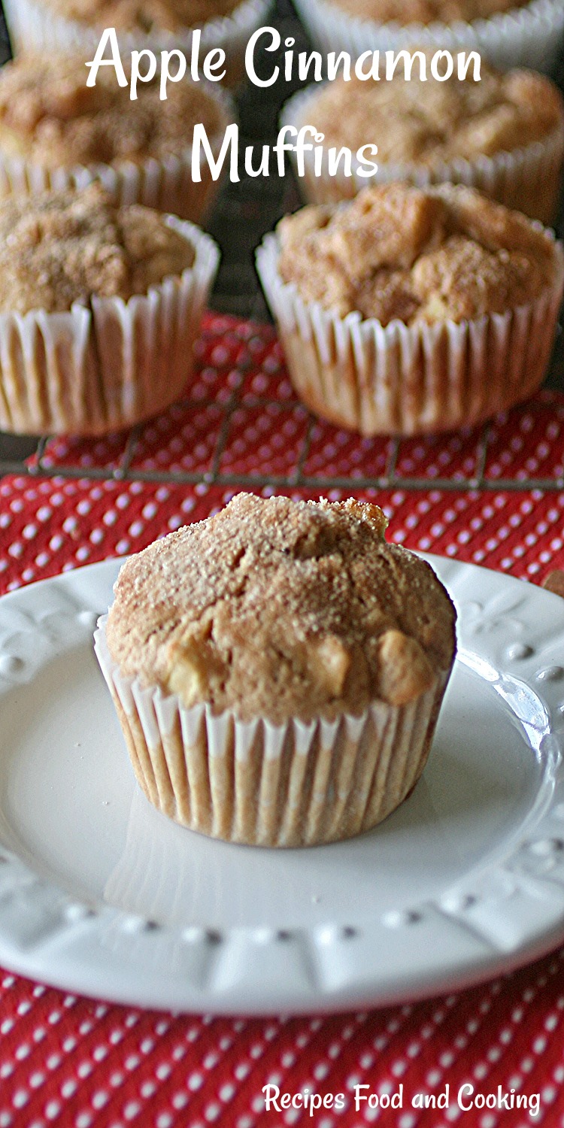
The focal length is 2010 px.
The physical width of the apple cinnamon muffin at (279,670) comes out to 7.0 cm.
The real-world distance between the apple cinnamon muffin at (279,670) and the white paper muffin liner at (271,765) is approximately 2.0 cm.
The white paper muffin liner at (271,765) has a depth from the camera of 38.2 cm.
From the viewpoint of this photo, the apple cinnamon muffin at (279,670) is 37.4 cm away.
